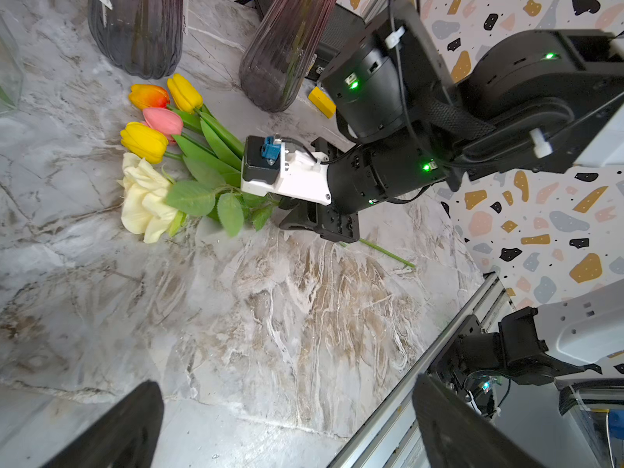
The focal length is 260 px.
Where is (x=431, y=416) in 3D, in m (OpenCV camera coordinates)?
(0.037, 0.054, 0.085)

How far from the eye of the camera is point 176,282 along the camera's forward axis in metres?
0.26

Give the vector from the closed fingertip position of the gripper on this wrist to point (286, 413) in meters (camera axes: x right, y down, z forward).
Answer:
(-0.020, 0.128, 0.182)

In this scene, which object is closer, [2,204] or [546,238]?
[2,204]

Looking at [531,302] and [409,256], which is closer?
[409,256]

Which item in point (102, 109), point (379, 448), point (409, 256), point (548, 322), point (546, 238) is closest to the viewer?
point (102, 109)

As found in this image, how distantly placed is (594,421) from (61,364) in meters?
1.12

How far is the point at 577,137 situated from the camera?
0.579 feet

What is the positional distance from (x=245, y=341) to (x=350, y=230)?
0.16m

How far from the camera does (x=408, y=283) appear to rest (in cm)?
49.3

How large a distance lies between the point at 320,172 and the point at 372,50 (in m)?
0.11

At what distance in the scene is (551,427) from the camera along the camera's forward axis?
23.24 inches

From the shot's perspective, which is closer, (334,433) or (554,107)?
(554,107)

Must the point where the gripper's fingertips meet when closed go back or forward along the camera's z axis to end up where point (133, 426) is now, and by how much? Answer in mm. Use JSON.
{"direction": "back", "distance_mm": 22}

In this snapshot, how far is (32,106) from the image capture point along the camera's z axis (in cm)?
24.0

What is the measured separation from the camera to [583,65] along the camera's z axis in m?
0.17

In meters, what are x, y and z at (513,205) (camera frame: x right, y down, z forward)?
(0.475, -0.061, 0.678)

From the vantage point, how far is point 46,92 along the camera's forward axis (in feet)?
0.83

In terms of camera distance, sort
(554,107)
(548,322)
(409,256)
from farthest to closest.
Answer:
(409,256) → (548,322) → (554,107)

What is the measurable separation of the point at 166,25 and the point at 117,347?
1.054ft

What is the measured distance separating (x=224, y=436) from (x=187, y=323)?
104mm

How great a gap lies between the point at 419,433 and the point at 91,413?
1.293 feet

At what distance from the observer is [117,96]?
29.7 centimetres

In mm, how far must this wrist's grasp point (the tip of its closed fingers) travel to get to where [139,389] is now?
50

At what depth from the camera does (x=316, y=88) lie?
53.3cm

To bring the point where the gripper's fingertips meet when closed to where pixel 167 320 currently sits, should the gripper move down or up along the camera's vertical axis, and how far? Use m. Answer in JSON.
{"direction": "down", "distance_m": 0.025}

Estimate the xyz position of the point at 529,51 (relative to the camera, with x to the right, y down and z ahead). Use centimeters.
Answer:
(13.0, -10.3, 17.6)
